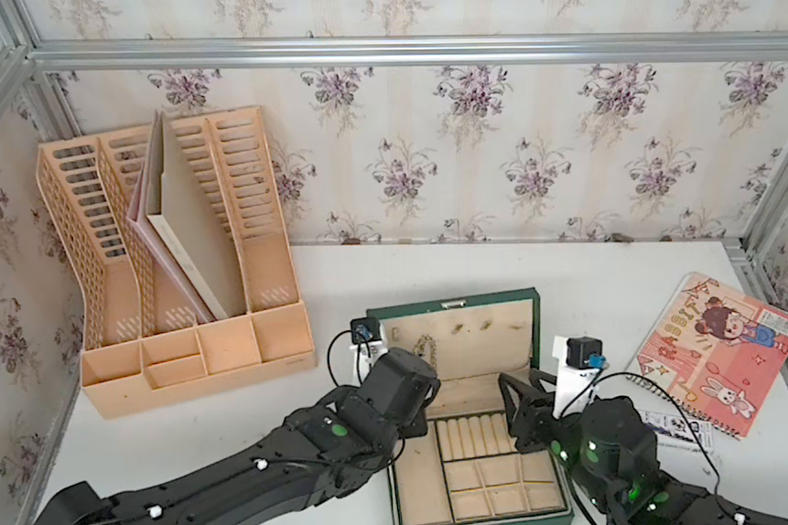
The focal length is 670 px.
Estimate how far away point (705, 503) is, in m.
0.621
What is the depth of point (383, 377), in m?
0.651
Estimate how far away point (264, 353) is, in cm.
105.6
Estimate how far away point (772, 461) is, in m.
0.958
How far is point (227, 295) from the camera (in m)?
1.047
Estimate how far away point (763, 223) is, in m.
1.233
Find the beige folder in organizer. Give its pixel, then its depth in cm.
(188, 217), 102.9 cm
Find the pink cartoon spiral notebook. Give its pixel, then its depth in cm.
(716, 353), 107.3 cm
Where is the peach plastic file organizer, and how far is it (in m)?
(167, 242), 0.876 m
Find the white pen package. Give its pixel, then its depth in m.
(674, 432), 0.970 m
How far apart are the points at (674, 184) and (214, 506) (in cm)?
99.8
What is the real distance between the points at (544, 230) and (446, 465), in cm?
54.6
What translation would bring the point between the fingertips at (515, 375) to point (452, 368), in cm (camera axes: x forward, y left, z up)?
8.3, 7.4, 0.1
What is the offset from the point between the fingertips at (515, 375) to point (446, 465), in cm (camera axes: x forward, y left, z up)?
5.6, 8.4, -12.6
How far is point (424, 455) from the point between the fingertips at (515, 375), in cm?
18.2
